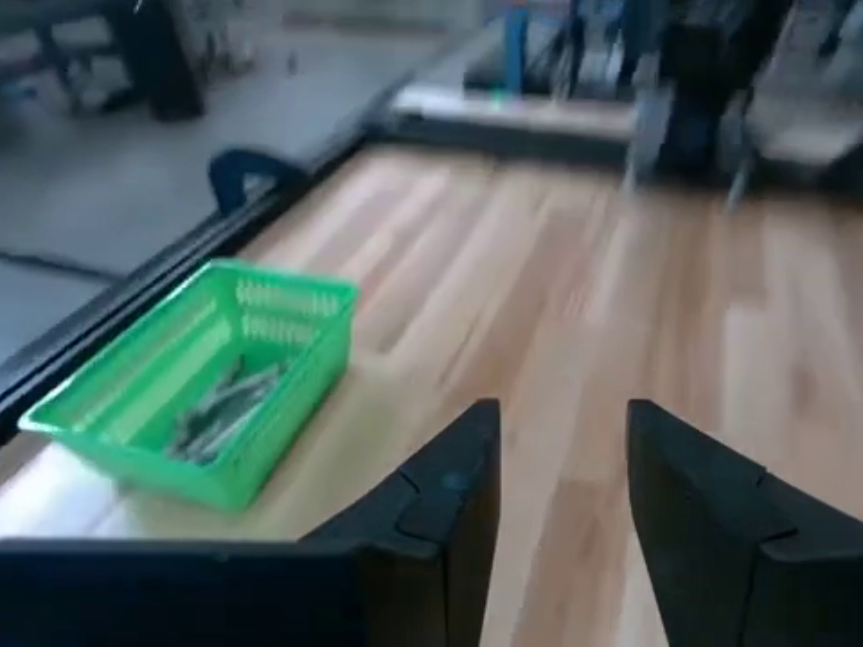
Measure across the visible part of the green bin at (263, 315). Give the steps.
True span ≈ 11.6 cm
Opposite edges: (138, 322), (295, 433)
Span in pixels = √((295 - 138)² + (433 - 322)²) = 192 px
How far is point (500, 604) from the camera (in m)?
0.271
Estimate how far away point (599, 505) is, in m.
0.311
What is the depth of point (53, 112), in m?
3.171
